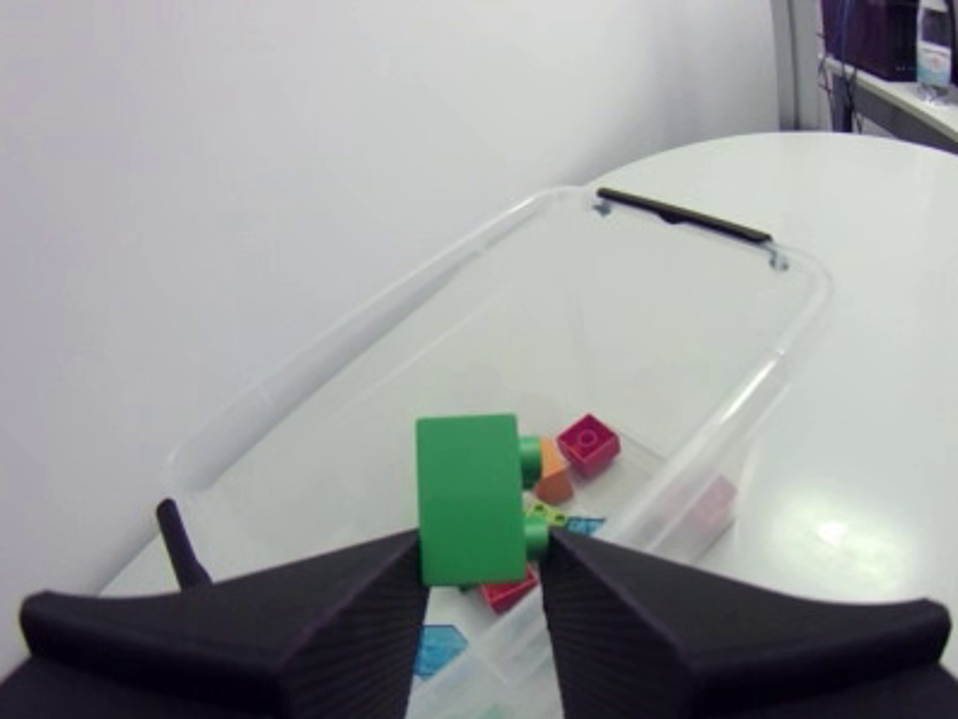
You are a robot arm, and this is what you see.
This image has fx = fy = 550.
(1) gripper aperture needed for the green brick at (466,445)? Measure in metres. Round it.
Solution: 0.02 metres
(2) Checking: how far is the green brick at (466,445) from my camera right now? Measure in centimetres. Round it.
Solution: 10 centimetres
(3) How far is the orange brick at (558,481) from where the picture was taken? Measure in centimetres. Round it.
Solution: 35 centimetres
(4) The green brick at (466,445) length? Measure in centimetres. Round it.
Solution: 3 centimetres
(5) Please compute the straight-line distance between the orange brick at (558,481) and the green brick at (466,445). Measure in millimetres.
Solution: 260 millimetres
